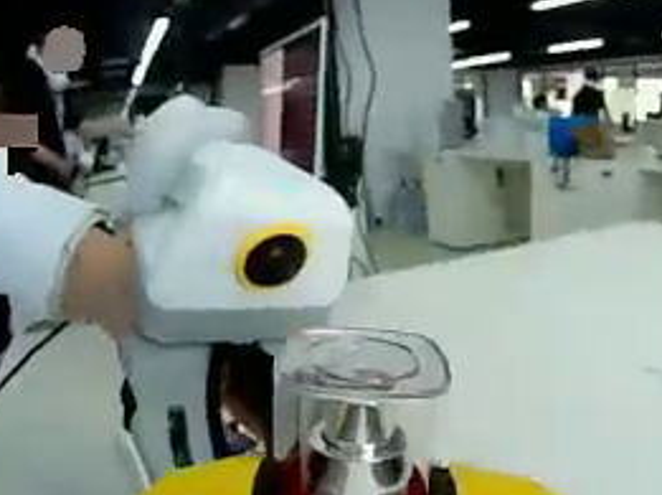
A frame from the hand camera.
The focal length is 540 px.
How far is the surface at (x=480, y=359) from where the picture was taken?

49.5 cm

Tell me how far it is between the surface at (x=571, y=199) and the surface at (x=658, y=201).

56.3 cm

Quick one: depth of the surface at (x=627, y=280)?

67.6 cm

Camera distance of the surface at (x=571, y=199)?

278.2 cm

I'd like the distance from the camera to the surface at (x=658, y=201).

228.8 cm

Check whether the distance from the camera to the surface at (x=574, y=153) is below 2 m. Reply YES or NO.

NO

